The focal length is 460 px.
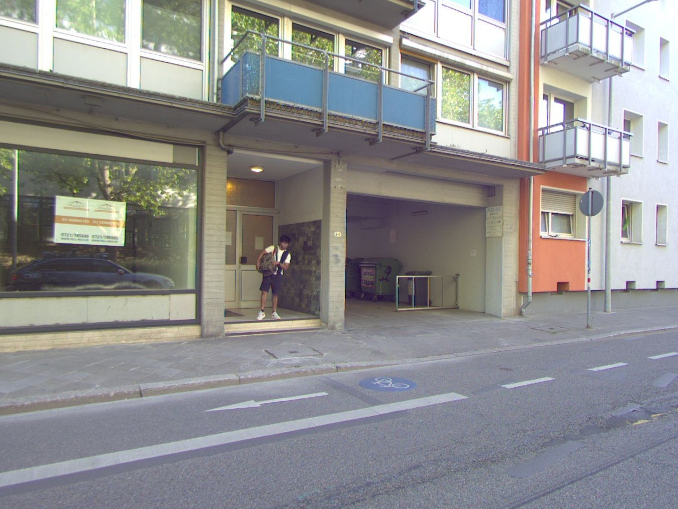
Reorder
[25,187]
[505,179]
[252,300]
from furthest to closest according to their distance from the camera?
[25,187] > [505,179] > [252,300]

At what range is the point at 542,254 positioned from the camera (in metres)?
12.8

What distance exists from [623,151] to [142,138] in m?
12.4

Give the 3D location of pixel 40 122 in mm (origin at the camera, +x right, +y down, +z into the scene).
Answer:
(-4522, -1917, 6867)

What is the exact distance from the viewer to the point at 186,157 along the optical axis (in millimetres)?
8062

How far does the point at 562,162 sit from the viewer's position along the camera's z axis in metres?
12.0

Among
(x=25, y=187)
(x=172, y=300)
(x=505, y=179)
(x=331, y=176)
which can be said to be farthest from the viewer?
(x=25, y=187)

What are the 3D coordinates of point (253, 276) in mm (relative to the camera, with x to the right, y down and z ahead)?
(-2102, 524, 11206)

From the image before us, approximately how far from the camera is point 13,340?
6678 mm

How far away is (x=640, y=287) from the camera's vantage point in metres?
16.0

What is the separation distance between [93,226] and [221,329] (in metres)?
2.71

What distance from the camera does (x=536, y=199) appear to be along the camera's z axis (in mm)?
12735

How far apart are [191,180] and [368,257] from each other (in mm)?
8150

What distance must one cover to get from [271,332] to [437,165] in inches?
217

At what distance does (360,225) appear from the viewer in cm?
1788

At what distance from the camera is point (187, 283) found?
340 inches

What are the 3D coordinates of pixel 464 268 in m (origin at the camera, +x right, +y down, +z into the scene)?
(3.62, 0.39, 13.43)

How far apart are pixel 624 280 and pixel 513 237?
5779mm

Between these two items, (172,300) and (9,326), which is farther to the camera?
(172,300)

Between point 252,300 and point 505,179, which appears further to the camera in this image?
point 505,179

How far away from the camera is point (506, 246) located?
12.3 metres

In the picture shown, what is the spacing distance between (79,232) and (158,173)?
84.1 inches
